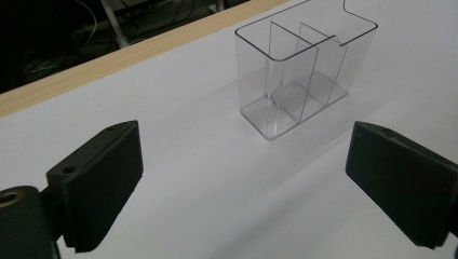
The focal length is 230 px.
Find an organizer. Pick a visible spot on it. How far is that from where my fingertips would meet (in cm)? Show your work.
Where the fingertips would meet: pixel (250, 143), depth ≈ 11.2 cm
Organizer: pixel (288, 72), depth ≈ 18.3 cm
Forward = object depth - fingertip depth = 18.3 - 11.2 = 7.1 cm
Right of the fingertips ≈ 3.7 cm
Down from the fingertips ≈ -5.1 cm
Distance = √(forward² + right² + down²) = √(7.1² + 3.7² + (-5.1)²) = 9.5 cm
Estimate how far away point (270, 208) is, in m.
0.203
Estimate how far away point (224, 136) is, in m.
0.257
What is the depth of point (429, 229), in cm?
6.4
